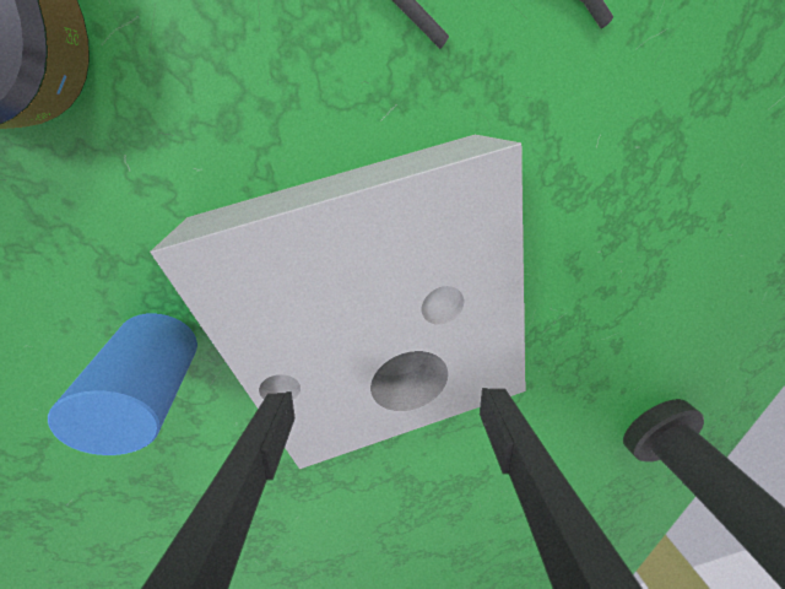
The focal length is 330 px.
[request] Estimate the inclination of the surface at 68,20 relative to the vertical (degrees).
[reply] Approx. 0°
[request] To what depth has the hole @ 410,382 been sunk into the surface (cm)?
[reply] Approx. 3.4 centimeters
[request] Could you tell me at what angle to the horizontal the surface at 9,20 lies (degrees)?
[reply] Approx. 0°
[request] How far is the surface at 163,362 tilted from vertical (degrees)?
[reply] Approx. 0°
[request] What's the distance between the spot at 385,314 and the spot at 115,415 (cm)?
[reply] Approx. 13.7 centimeters
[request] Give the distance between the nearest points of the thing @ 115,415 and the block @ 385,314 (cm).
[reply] Approx. 3.4 centimeters
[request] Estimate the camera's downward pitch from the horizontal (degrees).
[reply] Approx. 58°
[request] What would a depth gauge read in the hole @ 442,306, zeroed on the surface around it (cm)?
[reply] Approx. 0.6 centimeters
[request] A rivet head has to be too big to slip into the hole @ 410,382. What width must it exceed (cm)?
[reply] Approx. 5.1 centimeters
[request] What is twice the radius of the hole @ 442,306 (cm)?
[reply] Approx. 2.5 centimeters
